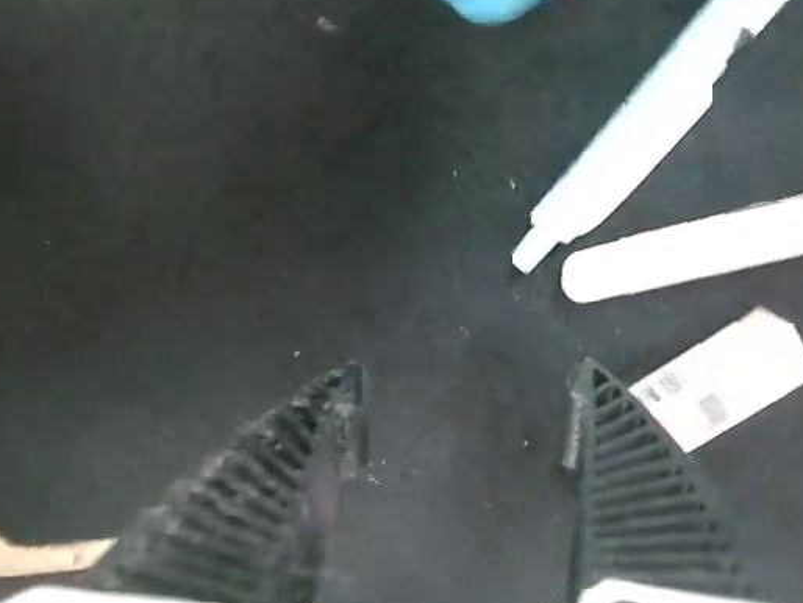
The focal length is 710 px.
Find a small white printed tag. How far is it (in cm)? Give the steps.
Location: (722, 380)
Edge pixels: (702, 342), (749, 418)
Apparent size = sqrt((749 - 702)**2 + (418 - 342)**2) = 89 px
Actual size ~ 2.2 cm
Depth = focal length * actual size / apparent size = 710 * 2.2 / 89 = 17.6 cm
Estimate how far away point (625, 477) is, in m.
0.099
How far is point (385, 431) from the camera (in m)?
0.189
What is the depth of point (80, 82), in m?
0.165
